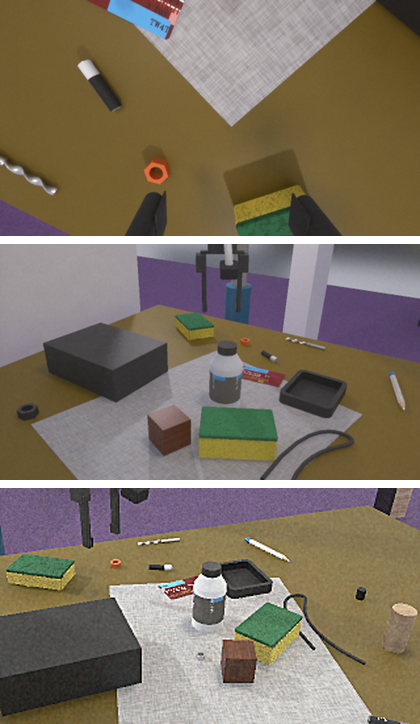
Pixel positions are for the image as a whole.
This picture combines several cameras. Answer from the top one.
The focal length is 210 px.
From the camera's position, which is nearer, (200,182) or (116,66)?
(116,66)

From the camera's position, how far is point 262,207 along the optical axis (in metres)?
0.180

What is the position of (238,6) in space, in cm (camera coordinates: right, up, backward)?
(2.2, 8.5, -15.6)

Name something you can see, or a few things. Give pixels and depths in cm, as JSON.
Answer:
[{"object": "battery", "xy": [99, 84], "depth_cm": 16.6}, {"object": "nut", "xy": [154, 175], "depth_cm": 19.0}]

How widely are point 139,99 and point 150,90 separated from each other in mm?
12

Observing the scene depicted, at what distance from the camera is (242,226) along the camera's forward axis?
171mm

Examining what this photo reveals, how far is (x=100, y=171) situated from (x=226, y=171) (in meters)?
0.119

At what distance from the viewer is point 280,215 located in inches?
6.56

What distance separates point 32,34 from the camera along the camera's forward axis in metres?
0.167

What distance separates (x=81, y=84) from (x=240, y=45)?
0.453 ft

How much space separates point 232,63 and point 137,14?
0.083 meters

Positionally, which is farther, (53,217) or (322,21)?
(53,217)

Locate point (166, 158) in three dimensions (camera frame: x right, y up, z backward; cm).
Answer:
(-4.0, -3.7, -19.0)

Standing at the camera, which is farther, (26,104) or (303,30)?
(26,104)

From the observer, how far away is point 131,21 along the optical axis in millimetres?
160

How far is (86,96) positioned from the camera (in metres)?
0.178

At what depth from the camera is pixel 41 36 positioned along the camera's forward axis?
16.7 cm

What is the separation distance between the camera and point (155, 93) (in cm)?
17.6
